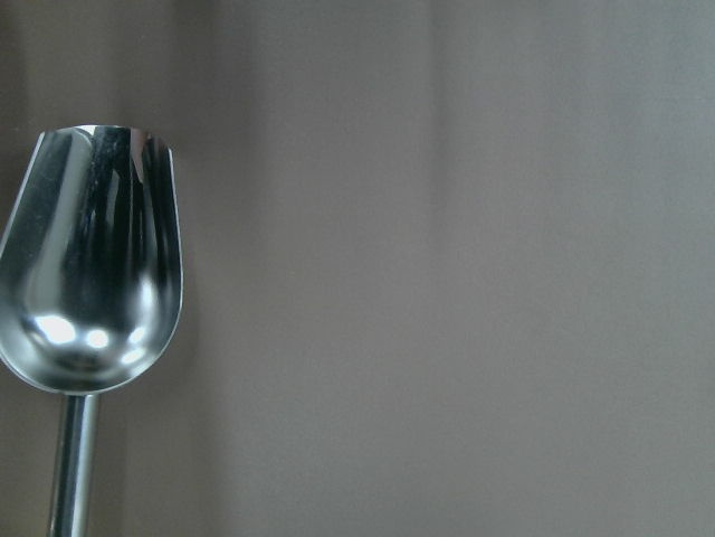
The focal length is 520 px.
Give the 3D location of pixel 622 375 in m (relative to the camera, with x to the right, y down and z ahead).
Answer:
(0.177, 0.073, 0.346)

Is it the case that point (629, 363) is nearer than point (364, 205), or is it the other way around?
point (364, 205)

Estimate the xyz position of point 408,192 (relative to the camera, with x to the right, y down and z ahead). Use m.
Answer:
(0.031, -0.046, 0.320)

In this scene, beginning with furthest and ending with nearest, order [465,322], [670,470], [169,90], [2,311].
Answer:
[670,470] > [465,322] > [169,90] > [2,311]

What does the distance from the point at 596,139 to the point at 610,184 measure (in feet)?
0.100

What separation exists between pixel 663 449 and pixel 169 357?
0.335m

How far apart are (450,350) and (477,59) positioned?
18.2 centimetres

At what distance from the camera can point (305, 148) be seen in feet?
1.022

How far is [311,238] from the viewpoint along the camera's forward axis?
317 mm

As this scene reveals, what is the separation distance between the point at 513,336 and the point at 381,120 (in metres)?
0.161

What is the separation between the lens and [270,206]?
312mm

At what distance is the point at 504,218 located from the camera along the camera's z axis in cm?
32.8

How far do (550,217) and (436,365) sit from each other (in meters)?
0.120

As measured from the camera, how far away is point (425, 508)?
340mm

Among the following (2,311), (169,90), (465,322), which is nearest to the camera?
(2,311)

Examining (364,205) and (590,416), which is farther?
(590,416)

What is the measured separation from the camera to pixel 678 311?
1.137ft

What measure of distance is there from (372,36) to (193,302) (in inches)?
7.62

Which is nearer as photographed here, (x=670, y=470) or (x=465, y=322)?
(x=465, y=322)

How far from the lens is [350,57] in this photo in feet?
1.016

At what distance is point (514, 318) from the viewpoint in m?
0.335

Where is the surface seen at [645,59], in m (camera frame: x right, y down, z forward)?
(0.183, -0.132, 0.329)

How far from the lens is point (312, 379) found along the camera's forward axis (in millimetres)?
325
